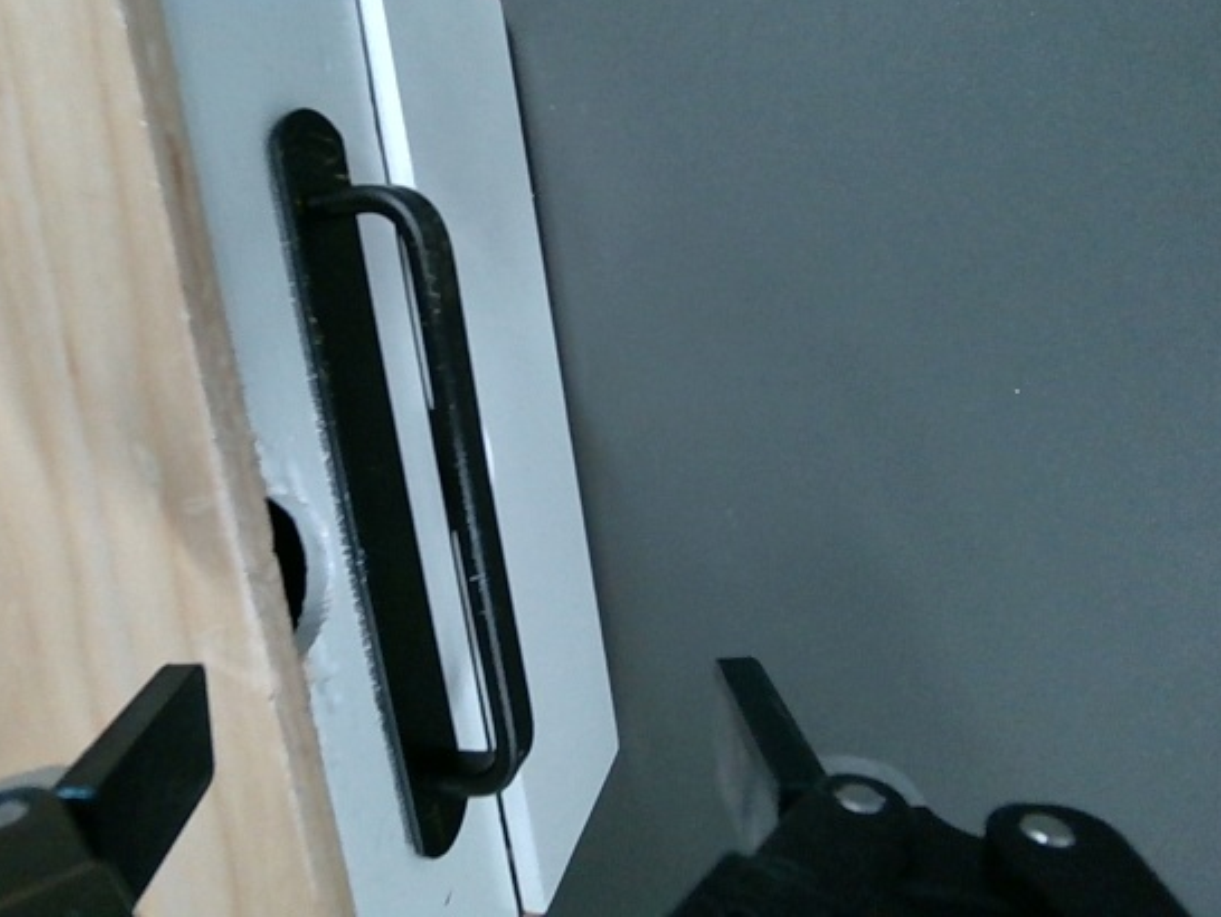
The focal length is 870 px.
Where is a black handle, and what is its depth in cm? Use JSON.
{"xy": [446, 772], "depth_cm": 24.0}
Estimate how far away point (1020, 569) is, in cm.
32.7
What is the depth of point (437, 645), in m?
0.250
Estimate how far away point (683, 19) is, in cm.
32.8
